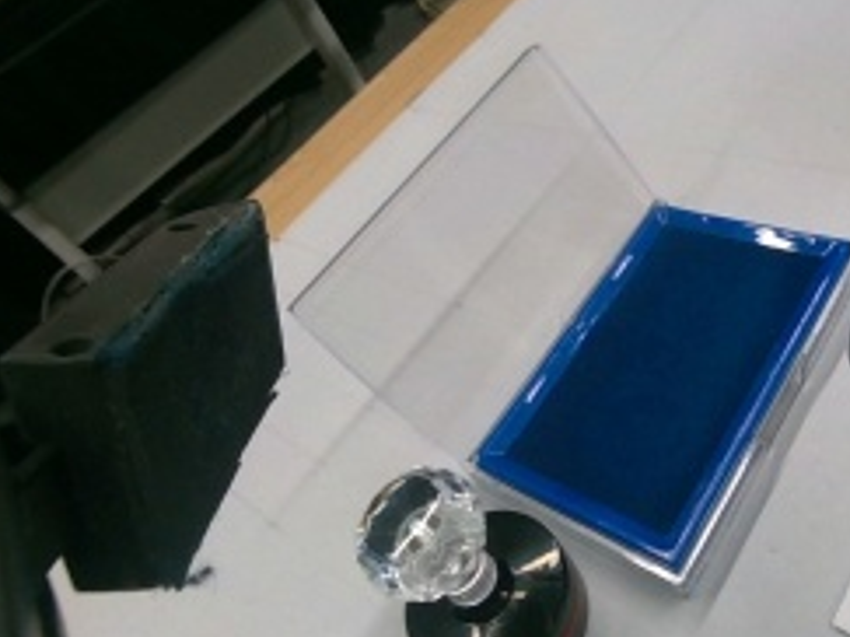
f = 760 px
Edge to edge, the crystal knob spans 3 cm.
